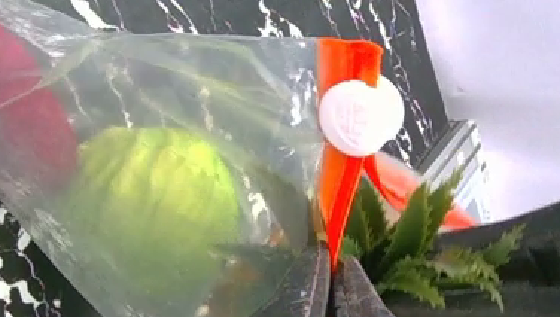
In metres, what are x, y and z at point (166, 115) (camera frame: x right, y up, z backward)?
(-0.030, 0.012, -0.178)

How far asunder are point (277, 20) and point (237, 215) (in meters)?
0.391

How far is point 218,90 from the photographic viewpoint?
0.557 feet

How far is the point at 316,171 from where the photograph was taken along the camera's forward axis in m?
0.142

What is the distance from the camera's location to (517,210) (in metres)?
0.827

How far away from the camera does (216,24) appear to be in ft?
1.572

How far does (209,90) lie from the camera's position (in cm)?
17.2

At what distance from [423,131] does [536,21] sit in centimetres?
17.0

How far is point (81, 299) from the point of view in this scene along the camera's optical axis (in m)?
0.385

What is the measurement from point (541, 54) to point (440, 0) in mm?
128

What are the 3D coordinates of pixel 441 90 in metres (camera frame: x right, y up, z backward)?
(0.195, 0.082, -0.765)

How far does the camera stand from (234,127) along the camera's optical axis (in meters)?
0.162

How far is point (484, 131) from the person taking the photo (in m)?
0.790

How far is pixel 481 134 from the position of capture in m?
0.795

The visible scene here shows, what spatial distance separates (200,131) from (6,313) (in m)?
0.240

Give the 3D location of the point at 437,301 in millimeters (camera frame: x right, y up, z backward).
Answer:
(45, -41, -178)
